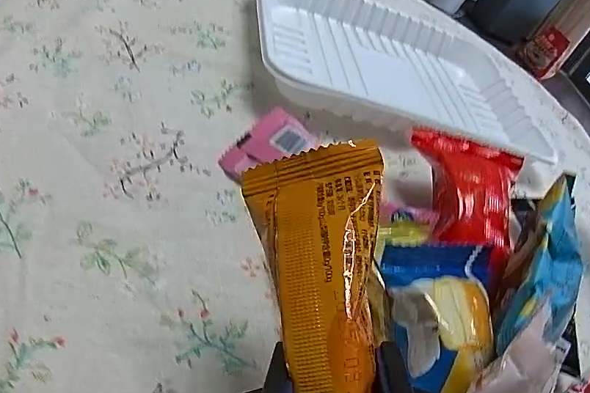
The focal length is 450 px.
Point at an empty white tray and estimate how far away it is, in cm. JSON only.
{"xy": [387, 65], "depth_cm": 40.1}
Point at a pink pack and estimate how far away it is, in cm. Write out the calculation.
Location: (268, 138)
Opposite edges: (219, 162), (302, 124)
Apparent size = √((302 − 219)² + (162 − 124)²) = 91 px
Physical size ≈ 5.2 cm
Distance = focal length × physical size / apparent size = 450 × 5.2 / 91 = 25.7 cm
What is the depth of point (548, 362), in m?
0.15
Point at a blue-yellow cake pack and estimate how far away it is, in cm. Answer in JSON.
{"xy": [438, 314], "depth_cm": 18.5}
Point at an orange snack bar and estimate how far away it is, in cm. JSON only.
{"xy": [324, 278], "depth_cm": 10.8}
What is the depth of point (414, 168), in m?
0.32
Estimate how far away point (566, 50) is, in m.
2.33
